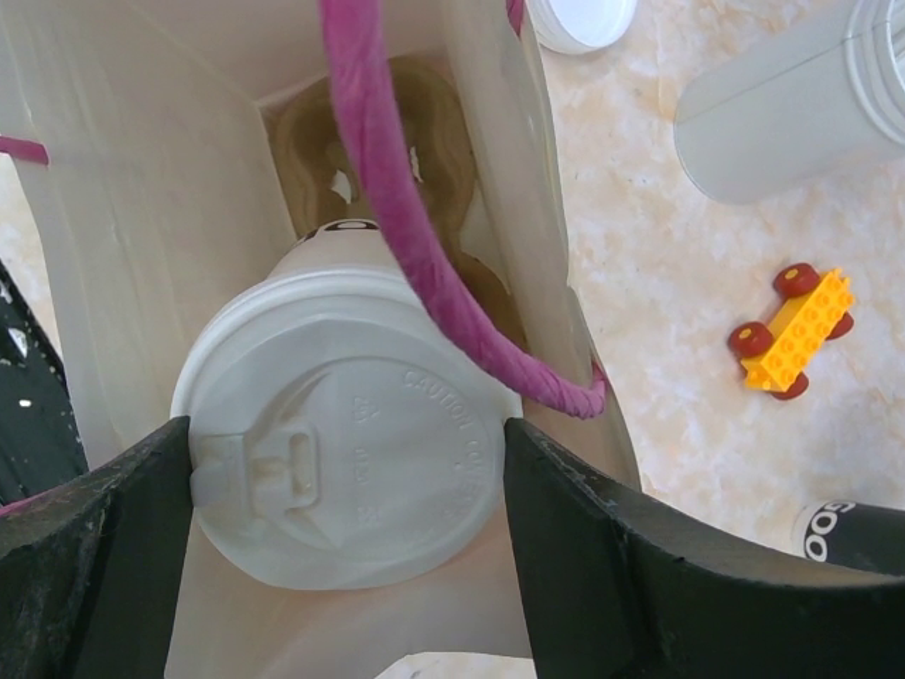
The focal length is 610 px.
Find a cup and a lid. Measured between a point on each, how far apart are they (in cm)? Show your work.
Cup: pixel (803, 112), depth ≈ 36.3 cm
Lid: pixel (345, 413), depth ≈ 13.8 cm
Offset in the image plane ≈ 30.8 cm
Depth offset = 36.3 - 13.8 = 22.5 cm
Distance = √(offset in the image plane² + depth offset²) = √(30.8² + 22.5²) = 38.1 cm
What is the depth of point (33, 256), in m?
0.35
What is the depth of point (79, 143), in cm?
16.7
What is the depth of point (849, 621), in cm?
4.6
